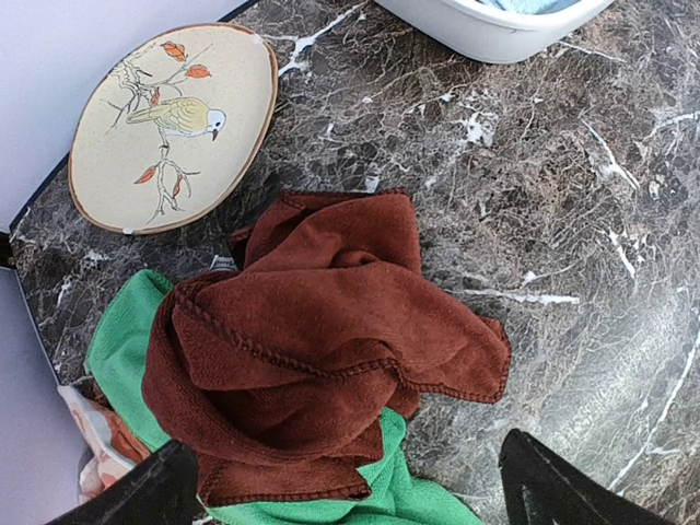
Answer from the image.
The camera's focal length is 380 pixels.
How far is the spot at pixel x=73, y=427 located from the spot at pixel x=384, y=178? Measure in mm. Number only.
371
Looking at this photo, what's the depth of the spot at pixel x=539, y=282? Measure in mm. Number only.
227
The spot at pixel x=539, y=282 is how far from the spot at pixel x=161, y=462? Measure in mm. Number only.
235
the depth at the spot at pixel x=73, y=427? Measure in mm. Number only.
285
Depth of the spot at pixel x=161, y=462 from the viewer? Measure in mm. Number only.
76
I'd like the distance from the camera to the spot at pixel x=384, y=178. Measure in mm. Number only.
252
